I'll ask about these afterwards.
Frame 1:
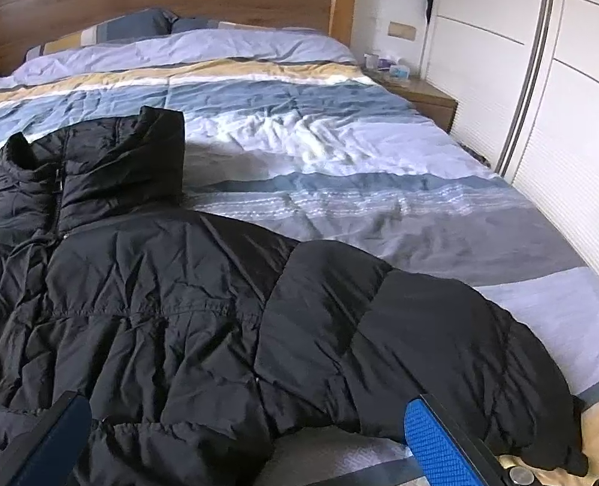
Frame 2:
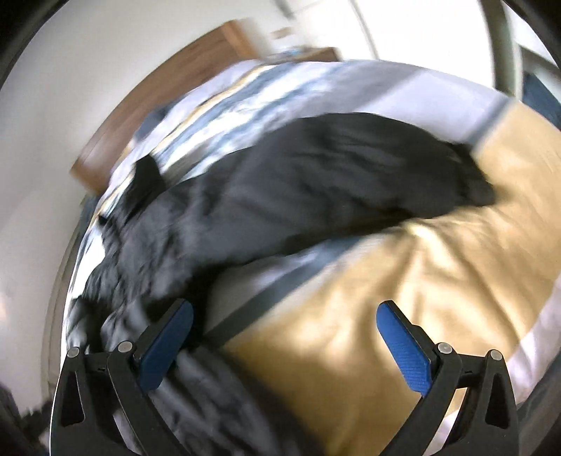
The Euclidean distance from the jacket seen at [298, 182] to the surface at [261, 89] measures 711 mm.
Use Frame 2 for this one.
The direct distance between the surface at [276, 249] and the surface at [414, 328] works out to 130 mm.
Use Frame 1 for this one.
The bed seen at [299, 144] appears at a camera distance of 664 mm.
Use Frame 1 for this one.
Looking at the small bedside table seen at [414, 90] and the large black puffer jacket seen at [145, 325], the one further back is the small bedside table.
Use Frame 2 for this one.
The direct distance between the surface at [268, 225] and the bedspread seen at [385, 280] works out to 113 mm.
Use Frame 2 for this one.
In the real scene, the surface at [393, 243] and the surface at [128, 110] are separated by 1875 mm, point to point.
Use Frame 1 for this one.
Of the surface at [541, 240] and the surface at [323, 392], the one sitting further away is the surface at [541, 240].
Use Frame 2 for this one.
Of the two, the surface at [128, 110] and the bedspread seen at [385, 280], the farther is the surface at [128, 110].
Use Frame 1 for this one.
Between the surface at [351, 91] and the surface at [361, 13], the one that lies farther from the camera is the surface at [361, 13].
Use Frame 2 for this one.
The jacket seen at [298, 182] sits 182 mm from the camera.
